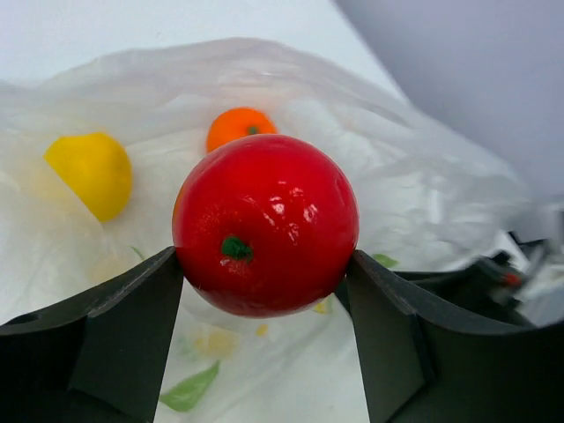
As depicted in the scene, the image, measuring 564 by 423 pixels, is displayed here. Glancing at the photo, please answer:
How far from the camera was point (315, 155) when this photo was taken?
130mm

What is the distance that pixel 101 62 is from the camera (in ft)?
1.178

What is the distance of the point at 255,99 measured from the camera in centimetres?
42.2

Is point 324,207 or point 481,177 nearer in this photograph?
point 324,207

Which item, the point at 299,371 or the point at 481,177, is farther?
the point at 481,177

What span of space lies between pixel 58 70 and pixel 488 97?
527mm

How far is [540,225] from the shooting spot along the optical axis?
1.706 feet

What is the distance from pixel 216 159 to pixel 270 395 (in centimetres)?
27.7

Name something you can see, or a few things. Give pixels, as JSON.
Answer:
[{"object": "wrinkled transparent plastic bag", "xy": [423, 176]}]

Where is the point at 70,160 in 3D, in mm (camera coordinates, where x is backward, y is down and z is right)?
(-279, -46, -171)

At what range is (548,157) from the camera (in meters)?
0.462

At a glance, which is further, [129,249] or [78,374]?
[129,249]

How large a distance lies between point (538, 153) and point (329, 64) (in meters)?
0.314

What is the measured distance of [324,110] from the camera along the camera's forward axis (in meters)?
0.462

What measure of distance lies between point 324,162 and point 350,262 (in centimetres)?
4.1

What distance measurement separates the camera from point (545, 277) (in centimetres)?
21.0

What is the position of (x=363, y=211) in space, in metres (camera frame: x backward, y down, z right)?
(-0.438, -0.008, 0.108)

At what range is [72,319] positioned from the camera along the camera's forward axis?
0.240 ft
